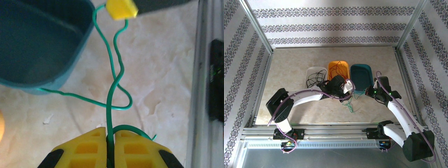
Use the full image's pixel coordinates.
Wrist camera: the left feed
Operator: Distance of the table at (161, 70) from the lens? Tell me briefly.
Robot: 10.3 inches from the camera.
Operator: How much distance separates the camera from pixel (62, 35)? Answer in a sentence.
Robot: The camera is 9.4 inches from pixel (62, 35).
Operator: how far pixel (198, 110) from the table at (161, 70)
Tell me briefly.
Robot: About 3.9 inches apart.
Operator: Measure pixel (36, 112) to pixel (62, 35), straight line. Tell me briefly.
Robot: Just about 5.4 inches.
